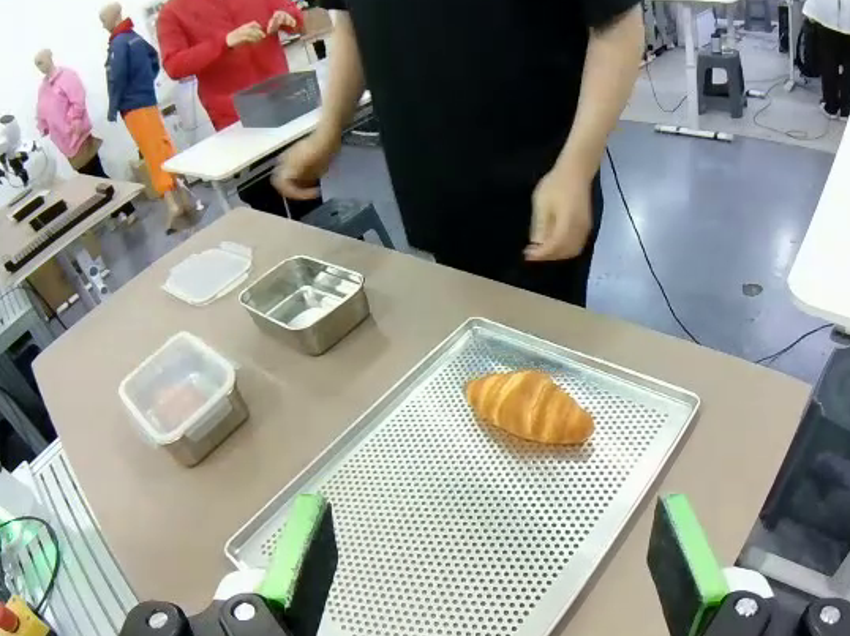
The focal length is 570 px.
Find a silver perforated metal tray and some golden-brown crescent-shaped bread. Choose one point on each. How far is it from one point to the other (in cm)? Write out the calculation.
Silver perforated metal tray: at (414, 534), depth: about 50.1 cm
Golden-brown crescent-shaped bread: at (530, 406), depth: about 54.0 cm
Offset across the image: about 15.7 cm
Depth offset = 54.0 - 50.1 = 3.9 cm
Total distance = sqrt(offset across the image^2 + depth offset^2) = sqrt(15.7^2 + 3.9^2) = 16.2 cm
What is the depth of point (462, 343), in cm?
69.2
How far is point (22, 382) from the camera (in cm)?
162.3
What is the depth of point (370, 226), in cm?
221.5
